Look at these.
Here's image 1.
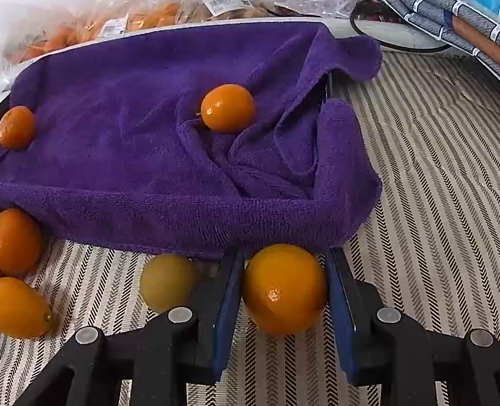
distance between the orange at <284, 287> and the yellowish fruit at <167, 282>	5.0 centimetres.
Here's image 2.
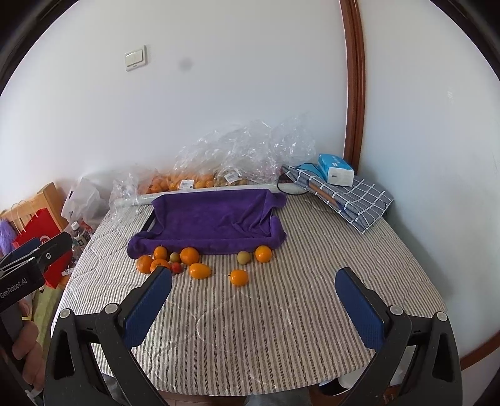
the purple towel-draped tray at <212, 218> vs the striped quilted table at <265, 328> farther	The purple towel-draped tray.
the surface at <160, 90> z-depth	51.7 centimetres.
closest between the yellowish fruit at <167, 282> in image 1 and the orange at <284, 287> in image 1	The orange.
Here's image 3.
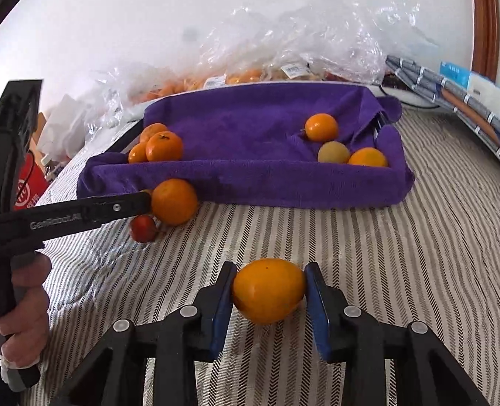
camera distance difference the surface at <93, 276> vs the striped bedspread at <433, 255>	4.1 centimetres.
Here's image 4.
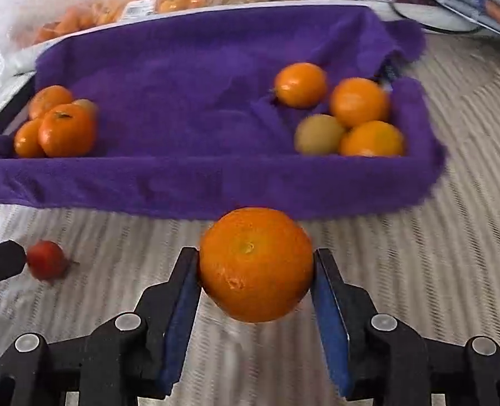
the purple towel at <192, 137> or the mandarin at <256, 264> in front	The mandarin.
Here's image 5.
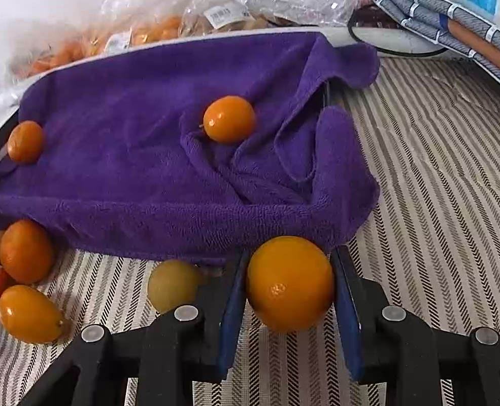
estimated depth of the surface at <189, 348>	7.3 centimetres.
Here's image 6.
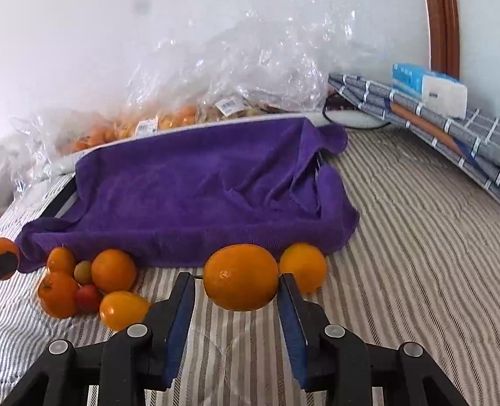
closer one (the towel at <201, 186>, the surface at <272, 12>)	The towel at <201, 186>.
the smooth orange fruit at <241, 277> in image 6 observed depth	10.3 centimetres.
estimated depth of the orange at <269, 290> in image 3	9.7 centimetres.
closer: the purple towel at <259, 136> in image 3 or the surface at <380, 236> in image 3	The surface at <380, 236> in image 3.
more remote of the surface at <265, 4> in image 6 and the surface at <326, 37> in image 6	The surface at <265, 4> in image 6.
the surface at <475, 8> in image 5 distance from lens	23.9 centimetres.
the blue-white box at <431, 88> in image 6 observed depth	30.2 centimetres.
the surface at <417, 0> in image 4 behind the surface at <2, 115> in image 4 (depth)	5.1 centimetres.
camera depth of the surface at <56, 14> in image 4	38.2 centimetres.
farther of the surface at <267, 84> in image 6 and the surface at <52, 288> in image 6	The surface at <267, 84> in image 6.
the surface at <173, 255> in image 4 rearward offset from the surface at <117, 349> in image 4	10.4 centimetres.
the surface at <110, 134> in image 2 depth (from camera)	56.4 centimetres.
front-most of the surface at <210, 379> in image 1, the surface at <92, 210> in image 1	The surface at <210, 379> in image 1.
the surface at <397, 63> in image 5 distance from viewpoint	26.5 centimetres.
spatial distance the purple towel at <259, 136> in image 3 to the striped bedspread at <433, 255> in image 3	20.4 centimetres.
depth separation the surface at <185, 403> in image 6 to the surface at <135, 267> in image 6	8.3 centimetres.
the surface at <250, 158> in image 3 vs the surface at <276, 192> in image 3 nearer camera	The surface at <276, 192> in image 3.
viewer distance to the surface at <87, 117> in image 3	35.5 centimetres.
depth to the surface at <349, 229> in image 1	13.8 centimetres.
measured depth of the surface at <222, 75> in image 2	52.6 centimetres.
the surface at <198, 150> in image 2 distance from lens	63.7 centimetres.
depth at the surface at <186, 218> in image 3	18.1 centimetres.
